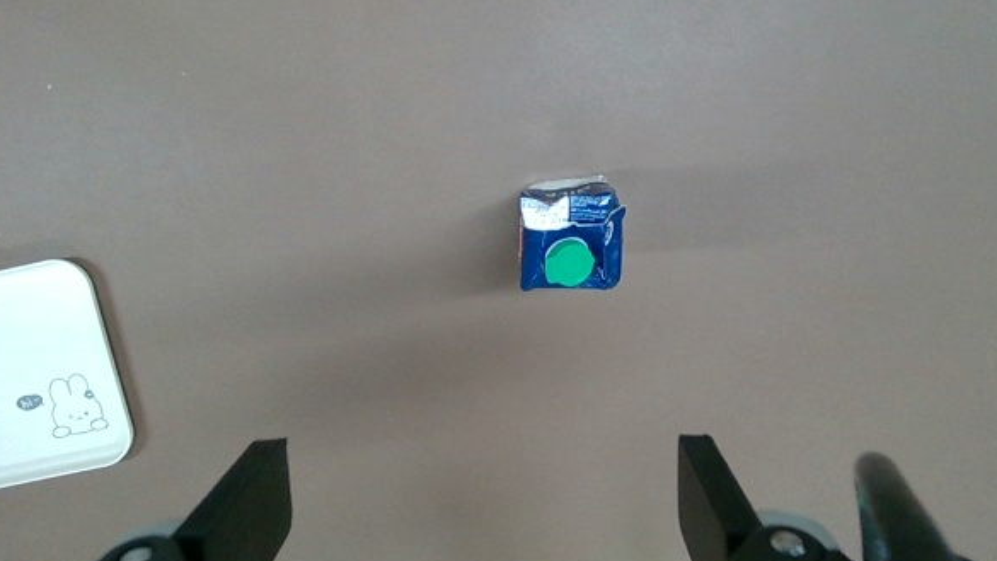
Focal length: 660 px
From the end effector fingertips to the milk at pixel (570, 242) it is 11.2 in.
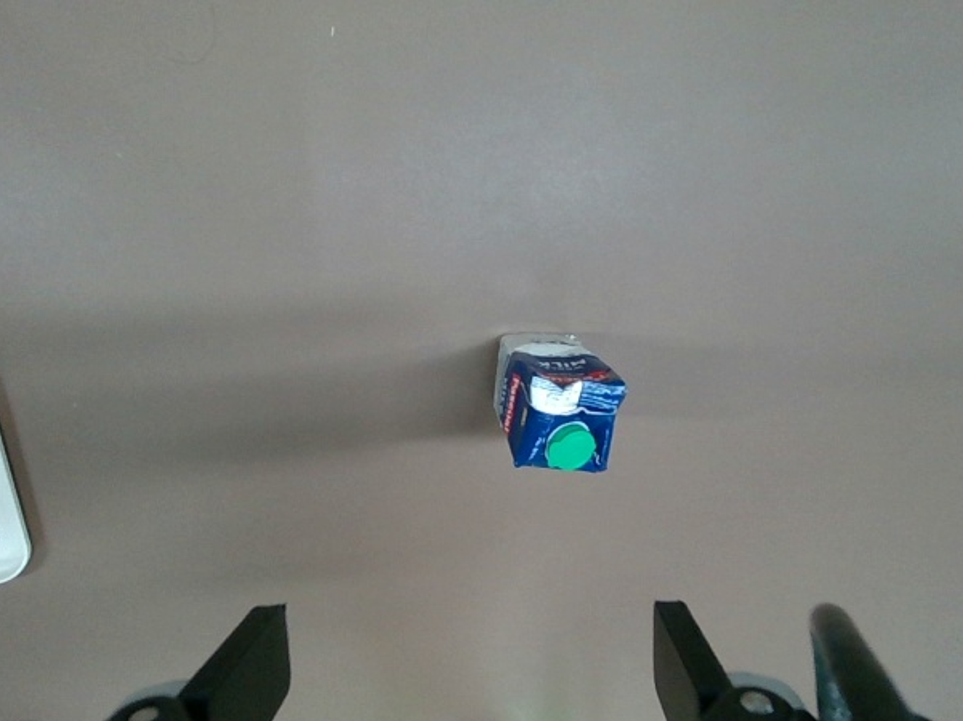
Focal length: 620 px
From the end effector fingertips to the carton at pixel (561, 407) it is 9.6 in.
